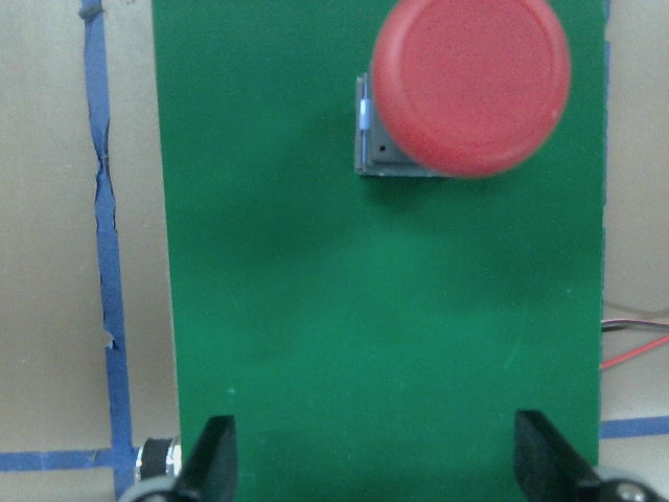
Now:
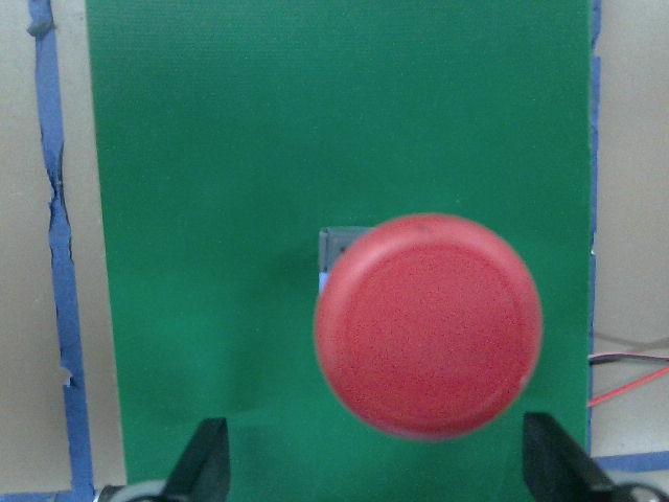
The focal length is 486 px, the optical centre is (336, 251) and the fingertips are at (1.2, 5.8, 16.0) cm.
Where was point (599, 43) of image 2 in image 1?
[609, 28]
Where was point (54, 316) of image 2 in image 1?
[98, 282]
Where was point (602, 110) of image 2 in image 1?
[612, 91]
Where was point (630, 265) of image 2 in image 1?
[638, 237]
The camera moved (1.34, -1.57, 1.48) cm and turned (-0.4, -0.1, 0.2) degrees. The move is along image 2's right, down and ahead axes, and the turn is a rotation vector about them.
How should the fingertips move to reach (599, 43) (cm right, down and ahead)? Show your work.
Match in image 1: (609, 28)
Lens distortion: small
Without the rotation = (609, 28) rotated by (0.4, 0.1, -0.2) degrees = (610, 23)
Parallax in y = 23 − 43 = -20 px
Pixels from centre = 23 − 251 = -228 px
Depth = (focal length × move down − pixels from centre × move ahead) / parallax = (486 × (-1.57) − (-228) × 1.48) / (-20) = (-763.02 − (-337.44)) / (-20) = -425.58 / (-20) = 21.3 cm
Right of the camera = (x − centre x) × depth / focal length = (599 − 336) × 21.3 / 486 = 11.5 cm
Down from the camera = (y − centre y) × depth / focal length = (43 − 251) × 21.3 / 486 = -9.1 cm
From the fingertips = (right, down, depth) − fingertips = (11.5, -9.1, 21.3) − (1.2, 5.8, 16.0) = (10.3, -14.9, 5.3) cm
Between the fingers? no
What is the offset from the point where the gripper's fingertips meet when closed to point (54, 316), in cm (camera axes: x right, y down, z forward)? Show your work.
Match in image 1: (98, 282)
Lens distortion: small
Without the rotation = (98, 282) rotated by (0.4, 0.1, -0.2) degrees = (99, 279)
Parallax in x = 99 − 54 = 45 px
Pixels from centre = 99 − 336 = -237 px
Depth = (focal length × move right − pixels from centre × move ahead) / parallax = (486 × 1.34 − (-237) × 1.48) / 45 = (651.24 − (-350.76)) / 45 = 1002 / 45 = 22.3 cm
Right of the camera = (x − centre x) × depth / focal length = (54 − 336) × 22.3 / 486 = -12.9 cm
Down from the camera = (y − centre y) × depth / focal length = (316 − 251) × 22.3 / 486 = 3.0 cm
From the fingertips = (right, down, depth) − fingertips = (-12.9, 3.0, 22.3) − (1.2, 5.8, 16.0) = (-14.1, -2.8, 6.3) cm
Between the fingers? no
